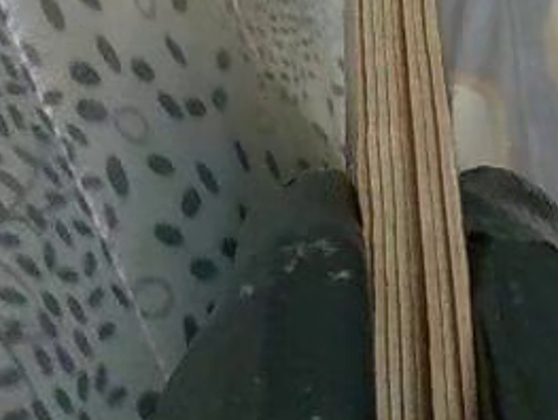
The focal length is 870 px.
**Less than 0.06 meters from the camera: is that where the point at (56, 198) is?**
No.

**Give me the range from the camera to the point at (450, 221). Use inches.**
2.9 inches.

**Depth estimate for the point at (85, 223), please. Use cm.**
13.6 centimeters.

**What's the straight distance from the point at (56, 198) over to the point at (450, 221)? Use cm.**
7.7 centimeters.

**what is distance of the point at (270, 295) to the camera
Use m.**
0.067 meters.

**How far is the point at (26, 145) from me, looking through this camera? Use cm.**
13.1 centimeters.

